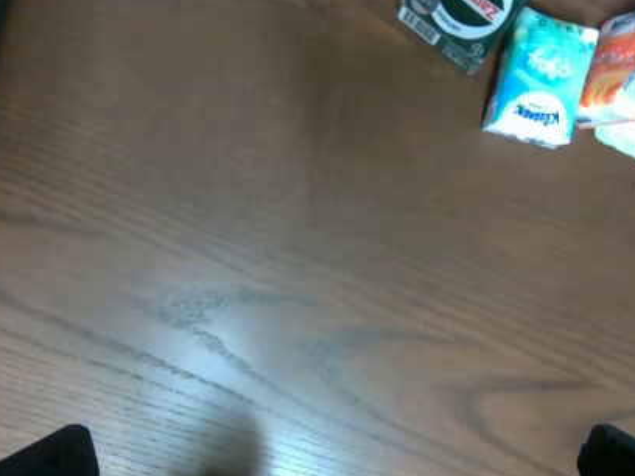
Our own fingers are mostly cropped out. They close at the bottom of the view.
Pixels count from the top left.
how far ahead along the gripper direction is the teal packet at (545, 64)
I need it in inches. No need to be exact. ~11 in.
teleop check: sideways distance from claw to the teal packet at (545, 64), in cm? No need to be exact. 13 cm right.
